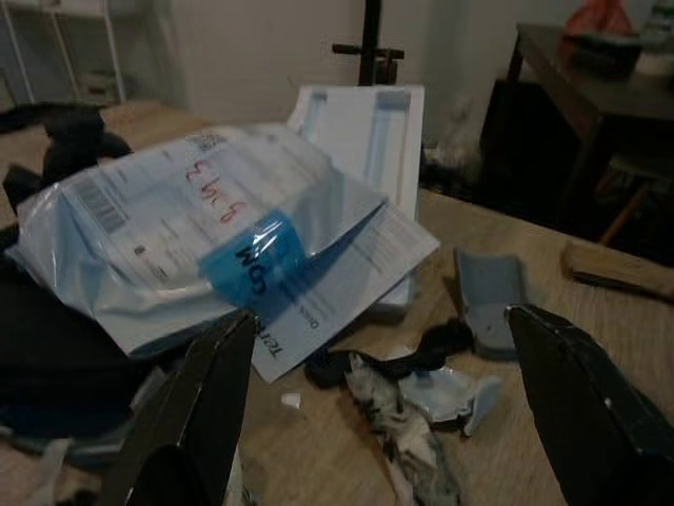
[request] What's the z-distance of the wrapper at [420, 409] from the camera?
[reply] 20.7 centimeters.
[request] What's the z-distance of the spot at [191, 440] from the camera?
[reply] 6.7 centimeters.
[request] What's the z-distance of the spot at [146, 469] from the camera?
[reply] 6.0 centimeters.
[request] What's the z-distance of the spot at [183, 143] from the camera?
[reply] 27.8 centimeters.
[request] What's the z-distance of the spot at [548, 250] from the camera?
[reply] 35.1 centimeters.
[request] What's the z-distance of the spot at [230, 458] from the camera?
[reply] 8.4 centimeters.
